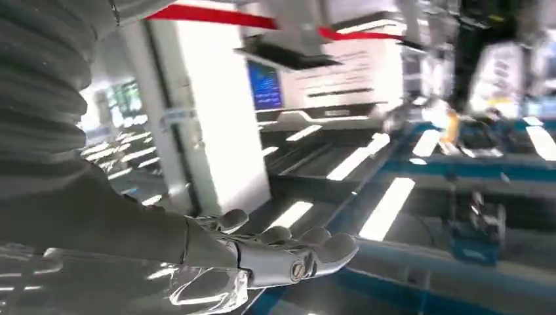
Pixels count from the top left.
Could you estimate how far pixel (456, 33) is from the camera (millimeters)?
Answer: about 1600 mm
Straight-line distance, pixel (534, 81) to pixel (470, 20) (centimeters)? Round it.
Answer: about 54 cm
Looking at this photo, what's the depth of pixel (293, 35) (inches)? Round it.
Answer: about 45 in
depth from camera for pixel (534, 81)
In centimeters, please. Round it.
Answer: about 164 cm
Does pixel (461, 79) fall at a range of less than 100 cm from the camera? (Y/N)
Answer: N
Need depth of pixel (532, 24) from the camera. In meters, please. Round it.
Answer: about 1.56 m
